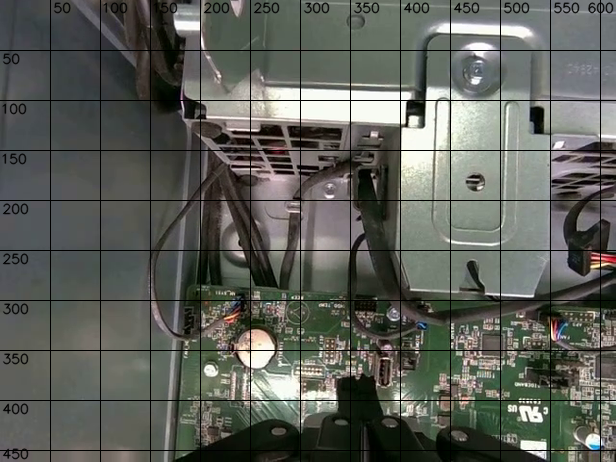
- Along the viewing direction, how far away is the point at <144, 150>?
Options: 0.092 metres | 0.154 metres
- 0.154 metres
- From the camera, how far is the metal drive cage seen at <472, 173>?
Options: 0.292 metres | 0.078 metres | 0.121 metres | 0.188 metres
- 0.121 metres
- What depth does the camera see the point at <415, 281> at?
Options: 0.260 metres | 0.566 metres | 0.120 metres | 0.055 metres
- 0.120 metres
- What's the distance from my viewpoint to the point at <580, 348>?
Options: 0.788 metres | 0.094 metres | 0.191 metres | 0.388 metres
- 0.191 metres
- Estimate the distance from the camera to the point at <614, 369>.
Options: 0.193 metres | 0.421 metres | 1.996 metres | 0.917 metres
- 0.193 metres
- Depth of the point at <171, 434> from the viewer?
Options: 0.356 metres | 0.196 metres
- 0.196 metres
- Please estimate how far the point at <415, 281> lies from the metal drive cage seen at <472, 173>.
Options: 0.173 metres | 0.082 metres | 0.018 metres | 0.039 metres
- 0.039 metres
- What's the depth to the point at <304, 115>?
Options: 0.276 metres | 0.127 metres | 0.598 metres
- 0.127 metres
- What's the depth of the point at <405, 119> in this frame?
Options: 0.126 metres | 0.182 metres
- 0.126 metres
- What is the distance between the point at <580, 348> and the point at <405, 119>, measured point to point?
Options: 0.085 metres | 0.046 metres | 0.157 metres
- 0.157 metres
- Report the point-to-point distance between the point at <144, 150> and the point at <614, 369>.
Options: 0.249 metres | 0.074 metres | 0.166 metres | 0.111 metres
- 0.249 metres
